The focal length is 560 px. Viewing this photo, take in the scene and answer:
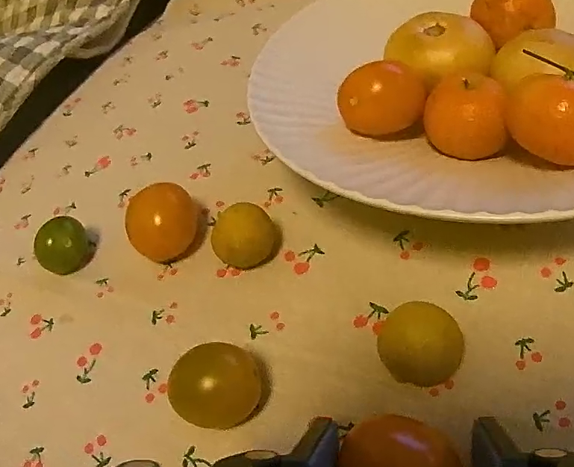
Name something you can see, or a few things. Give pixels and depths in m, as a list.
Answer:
- green fruit (63, 243): 0.248 m
- white plate (303, 92): 0.245 m
- red-orange tomato (400, 466): 0.122 m

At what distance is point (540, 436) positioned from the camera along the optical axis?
0.487ft

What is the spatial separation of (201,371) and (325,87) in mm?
143

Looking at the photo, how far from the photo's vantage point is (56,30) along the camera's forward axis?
394 millimetres

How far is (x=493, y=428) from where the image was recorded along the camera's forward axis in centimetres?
11.5

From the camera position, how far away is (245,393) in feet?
0.569

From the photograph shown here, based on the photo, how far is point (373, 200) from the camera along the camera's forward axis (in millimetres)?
172

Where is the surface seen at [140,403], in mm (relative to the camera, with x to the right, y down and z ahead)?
(-57, 62, 200)

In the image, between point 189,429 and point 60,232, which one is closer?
point 189,429

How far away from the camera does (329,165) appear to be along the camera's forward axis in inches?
7.73

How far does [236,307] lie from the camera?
217 millimetres

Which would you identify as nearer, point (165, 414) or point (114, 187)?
point (165, 414)

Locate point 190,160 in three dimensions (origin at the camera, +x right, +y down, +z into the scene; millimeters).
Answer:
(-51, -39, 289)

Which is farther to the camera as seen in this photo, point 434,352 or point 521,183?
point 521,183

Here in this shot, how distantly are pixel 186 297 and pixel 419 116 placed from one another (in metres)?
0.120

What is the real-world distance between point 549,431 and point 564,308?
0.155ft

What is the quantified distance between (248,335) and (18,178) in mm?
222

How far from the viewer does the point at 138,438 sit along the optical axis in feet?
0.623
